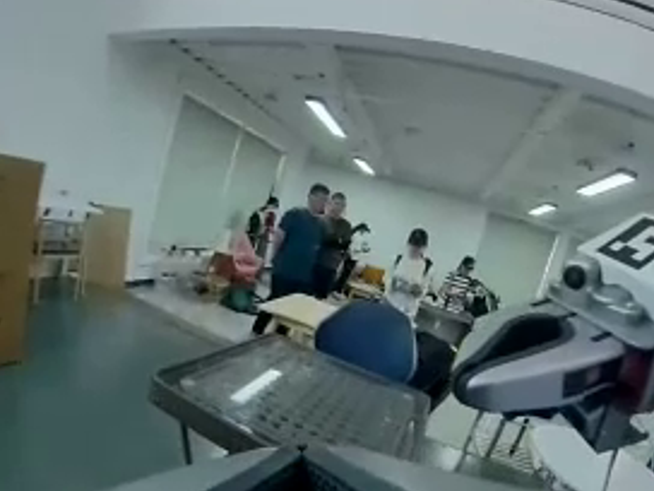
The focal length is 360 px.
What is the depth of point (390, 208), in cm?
580.0
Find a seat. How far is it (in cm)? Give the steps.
Pixel: (371, 335)
Edge pixels: (329, 318), (418, 354)
Span in the image = √((418 - 329)² + (354 - 318)²) = 96 px
Actual span ≈ 42.3 cm
Distance = focal length × actual span / span in the image = 360 × 42.3 / 96 = 158.6 cm
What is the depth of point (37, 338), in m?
2.104
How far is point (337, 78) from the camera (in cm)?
332.6
